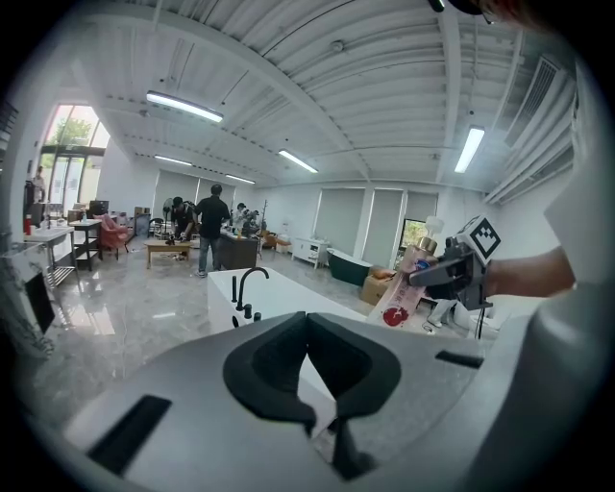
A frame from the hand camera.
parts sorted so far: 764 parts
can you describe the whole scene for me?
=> it's a big bright room with a white ceiling, long strip lights and a shiny grey floor. a few people are standing around tables and furniture at the back, and there's a white counter with a black faucet closer in. black gripper jaws are at the bottom, and an arm on the right is reaching in with another gripper.
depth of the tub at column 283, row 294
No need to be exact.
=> about 1.6 m
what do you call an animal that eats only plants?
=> a herbivore
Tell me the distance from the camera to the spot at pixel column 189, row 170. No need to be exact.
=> about 4.4 m
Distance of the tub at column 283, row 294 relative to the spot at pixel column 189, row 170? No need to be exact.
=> about 6.2 m
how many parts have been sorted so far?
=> 764 parts have been sorted so far.
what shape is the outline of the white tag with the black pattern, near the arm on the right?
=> square
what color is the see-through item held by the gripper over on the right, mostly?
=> pink
